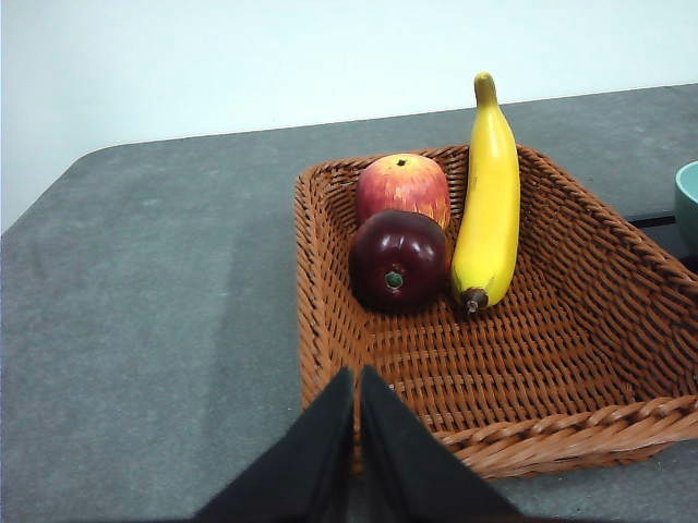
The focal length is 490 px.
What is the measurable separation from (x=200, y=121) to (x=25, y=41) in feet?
0.700

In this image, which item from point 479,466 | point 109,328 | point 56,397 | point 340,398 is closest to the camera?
point 340,398

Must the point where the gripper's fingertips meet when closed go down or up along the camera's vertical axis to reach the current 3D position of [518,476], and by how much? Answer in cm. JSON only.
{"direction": "down", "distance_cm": 6.9}

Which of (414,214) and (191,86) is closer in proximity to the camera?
(414,214)

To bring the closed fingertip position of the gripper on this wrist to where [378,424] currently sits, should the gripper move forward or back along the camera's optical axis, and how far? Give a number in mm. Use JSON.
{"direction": "back", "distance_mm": 32}

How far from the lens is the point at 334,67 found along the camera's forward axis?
654 millimetres

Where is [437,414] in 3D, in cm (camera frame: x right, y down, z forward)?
(4.0, 7.6, 24.8)

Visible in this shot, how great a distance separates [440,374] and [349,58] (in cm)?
50.6

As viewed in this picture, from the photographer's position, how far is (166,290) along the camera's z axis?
37.3cm

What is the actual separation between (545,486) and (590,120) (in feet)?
1.766

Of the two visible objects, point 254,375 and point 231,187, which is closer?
point 254,375

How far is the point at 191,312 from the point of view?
349 mm

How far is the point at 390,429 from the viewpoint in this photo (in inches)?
3.49

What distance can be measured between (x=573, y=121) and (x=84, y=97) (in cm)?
62.1

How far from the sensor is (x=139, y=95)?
641 millimetres

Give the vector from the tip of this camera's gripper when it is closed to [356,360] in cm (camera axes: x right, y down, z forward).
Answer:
(-0.2, 2.3, 14.0)

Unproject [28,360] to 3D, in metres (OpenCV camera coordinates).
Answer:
(-0.210, 0.063, 0.318)

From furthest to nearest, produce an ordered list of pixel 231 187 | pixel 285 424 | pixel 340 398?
pixel 231 187 → pixel 285 424 → pixel 340 398

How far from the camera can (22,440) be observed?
0.864ft

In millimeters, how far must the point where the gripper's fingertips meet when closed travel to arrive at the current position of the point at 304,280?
146

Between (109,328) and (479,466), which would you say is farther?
(109,328)

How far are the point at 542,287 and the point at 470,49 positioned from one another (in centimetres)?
45.2

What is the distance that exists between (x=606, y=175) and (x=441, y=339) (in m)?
0.306

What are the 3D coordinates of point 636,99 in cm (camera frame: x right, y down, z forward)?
(38.6, -22.5, 68.9)

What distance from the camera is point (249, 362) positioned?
0.303 metres

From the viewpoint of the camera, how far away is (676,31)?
2.278 feet

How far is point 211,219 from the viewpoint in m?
0.468
